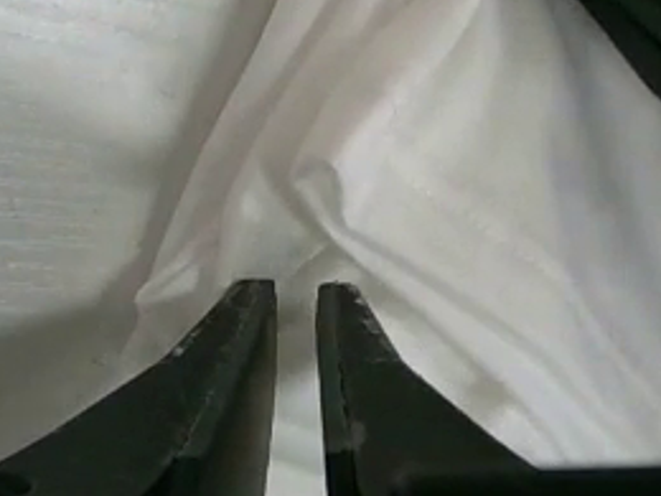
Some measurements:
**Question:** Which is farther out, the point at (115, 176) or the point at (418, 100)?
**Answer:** The point at (418, 100).

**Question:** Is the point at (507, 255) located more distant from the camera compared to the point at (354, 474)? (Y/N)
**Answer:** Y.

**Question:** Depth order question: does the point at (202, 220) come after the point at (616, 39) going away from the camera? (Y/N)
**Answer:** N.

